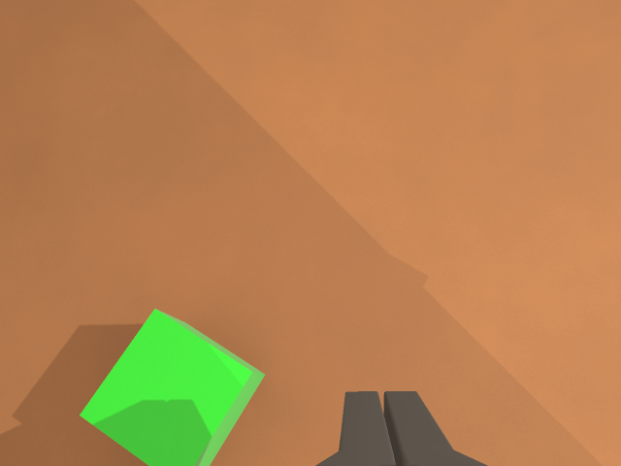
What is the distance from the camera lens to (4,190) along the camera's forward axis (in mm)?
187

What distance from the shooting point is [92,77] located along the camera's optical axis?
0.202 metres

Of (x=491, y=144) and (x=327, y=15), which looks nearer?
(x=491, y=144)

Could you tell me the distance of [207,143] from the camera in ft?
0.629

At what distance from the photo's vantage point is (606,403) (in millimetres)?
159

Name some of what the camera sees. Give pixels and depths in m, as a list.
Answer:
- cube (173, 394): 0.130 m

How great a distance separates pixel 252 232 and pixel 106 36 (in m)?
0.114

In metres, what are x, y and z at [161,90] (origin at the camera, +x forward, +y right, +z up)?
(0.200, -0.063, 0.060)

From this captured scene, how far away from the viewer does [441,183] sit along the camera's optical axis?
0.185 m

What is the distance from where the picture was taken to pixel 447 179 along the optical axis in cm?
18.5

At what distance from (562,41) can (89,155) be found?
20.5 cm

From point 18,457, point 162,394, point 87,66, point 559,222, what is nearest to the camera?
point 162,394

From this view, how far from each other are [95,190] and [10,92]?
62 millimetres

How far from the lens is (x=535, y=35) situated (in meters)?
0.205

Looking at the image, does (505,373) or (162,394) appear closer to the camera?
(162,394)

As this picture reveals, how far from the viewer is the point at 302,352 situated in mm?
166

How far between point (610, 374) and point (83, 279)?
190 millimetres

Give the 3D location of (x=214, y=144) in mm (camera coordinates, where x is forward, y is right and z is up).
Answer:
(191, -39, 36)
